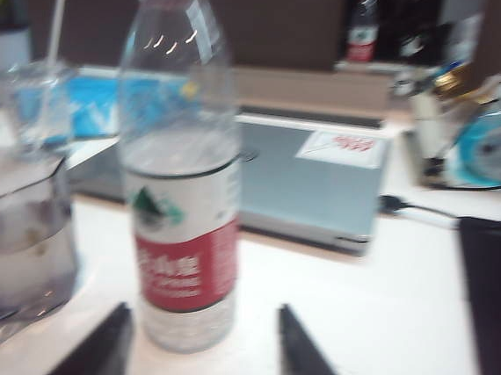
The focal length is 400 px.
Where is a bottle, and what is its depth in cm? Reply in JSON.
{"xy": [179, 133], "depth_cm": 18.4}
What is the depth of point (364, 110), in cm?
66.7
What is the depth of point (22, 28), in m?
0.69
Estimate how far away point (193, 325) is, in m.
0.24
